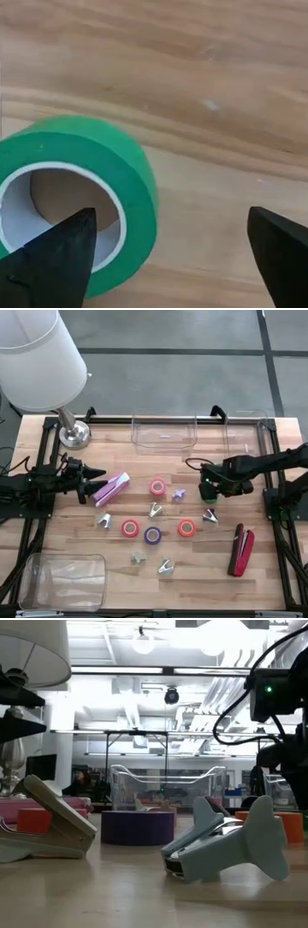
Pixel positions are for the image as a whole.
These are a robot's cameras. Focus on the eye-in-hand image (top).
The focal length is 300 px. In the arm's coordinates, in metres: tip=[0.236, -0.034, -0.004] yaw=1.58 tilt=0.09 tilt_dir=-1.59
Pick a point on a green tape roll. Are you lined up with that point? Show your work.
Green tape roll: pixel (62, 201)
Going straight down, the gripper lands at: (177, 198)
Gap right in the picture ≈ -0.048 m
Gap up in the picture ≈ -0.003 m
Picture right, in the arm's axes = (cos(yaw), sin(yaw)) = (cos(1.58), sin(1.58)) = (-0.009, 1.000)
Picture up, in the arm's axes = (-sin(yaw), cos(yaw)) = (-1.000, -0.009)
Move = gap right · picture right + gap up · picture up = -0.048 · (-0.009, 1.000) + (-0.003) · (-1.000, -0.009) = (0.003, -0.048) m
Goal = tip + move = (0.236, -0.034) + (0.003, -0.048) = (0.239, -0.082) m
Length of the move = √(0.003² + (-0.048)²) = 0.048 m
Lined up (within 0.02 m)? 0.048 ≥ 0.02, so no
